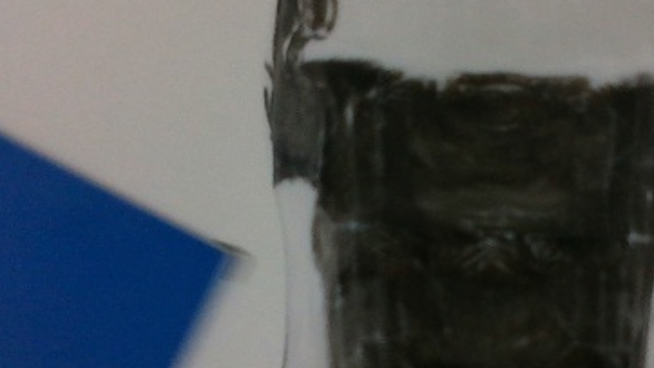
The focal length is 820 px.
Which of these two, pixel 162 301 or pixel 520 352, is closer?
pixel 520 352

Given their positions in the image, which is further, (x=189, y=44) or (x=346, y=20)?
(x=189, y=44)

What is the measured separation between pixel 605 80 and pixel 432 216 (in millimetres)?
23

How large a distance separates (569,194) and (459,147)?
0.012 m

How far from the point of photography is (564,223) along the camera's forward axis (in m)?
0.079

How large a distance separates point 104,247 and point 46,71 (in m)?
0.060

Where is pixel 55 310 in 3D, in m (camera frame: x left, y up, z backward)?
(0.089, -0.042, -0.280)

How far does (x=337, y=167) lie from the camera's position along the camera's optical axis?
3.19 inches

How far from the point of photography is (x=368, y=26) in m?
0.083

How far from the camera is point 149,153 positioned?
0.282m

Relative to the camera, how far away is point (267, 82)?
28.1 cm

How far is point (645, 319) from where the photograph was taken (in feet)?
0.912

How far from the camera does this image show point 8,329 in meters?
0.280

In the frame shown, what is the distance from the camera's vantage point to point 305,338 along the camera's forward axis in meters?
0.094

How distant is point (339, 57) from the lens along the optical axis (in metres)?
0.082

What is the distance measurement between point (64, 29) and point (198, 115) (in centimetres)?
5.0

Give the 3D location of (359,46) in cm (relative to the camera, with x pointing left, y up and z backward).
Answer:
(-0.3, 1.4, -8.2)

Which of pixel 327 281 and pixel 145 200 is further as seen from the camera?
pixel 145 200

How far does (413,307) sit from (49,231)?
22.6 cm

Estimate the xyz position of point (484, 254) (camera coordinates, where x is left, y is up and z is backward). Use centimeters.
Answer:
(-1.5, -0.7, -7.7)

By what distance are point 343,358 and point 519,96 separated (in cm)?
3.1
